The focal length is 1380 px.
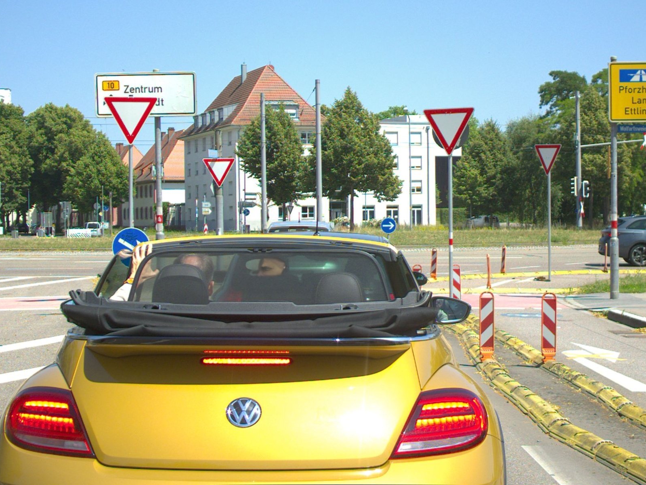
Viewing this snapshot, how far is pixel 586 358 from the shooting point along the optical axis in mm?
15498

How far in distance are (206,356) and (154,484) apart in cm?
43

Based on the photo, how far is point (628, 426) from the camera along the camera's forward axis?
34.1 ft

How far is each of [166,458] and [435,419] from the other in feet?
3.00

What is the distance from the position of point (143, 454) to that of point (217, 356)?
1.25ft

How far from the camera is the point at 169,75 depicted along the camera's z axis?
1004 inches

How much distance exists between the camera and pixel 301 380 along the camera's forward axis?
4.55 meters

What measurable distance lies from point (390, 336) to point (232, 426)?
0.65 metres

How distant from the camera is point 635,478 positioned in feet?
26.6

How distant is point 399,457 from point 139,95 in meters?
21.6

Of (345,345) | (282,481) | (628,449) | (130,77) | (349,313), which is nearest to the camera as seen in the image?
(282,481)

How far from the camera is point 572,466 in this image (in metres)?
8.78

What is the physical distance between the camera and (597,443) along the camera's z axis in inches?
356

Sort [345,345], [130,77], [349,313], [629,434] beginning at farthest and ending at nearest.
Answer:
1. [130,77]
2. [629,434]
3. [349,313]
4. [345,345]

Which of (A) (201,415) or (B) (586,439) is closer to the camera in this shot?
(A) (201,415)

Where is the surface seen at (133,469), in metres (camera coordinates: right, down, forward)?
(-0.60, 0.71, 4.35)

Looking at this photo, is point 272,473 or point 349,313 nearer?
point 272,473

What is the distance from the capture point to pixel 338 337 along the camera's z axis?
15.8 feet

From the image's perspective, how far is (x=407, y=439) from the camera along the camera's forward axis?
14.5ft

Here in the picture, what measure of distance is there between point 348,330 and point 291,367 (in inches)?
12.7

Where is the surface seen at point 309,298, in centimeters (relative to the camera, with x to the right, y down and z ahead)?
(-6, 23, 571)

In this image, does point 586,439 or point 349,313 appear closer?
point 349,313

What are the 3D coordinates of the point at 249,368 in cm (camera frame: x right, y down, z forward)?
(-24, 41, 454)
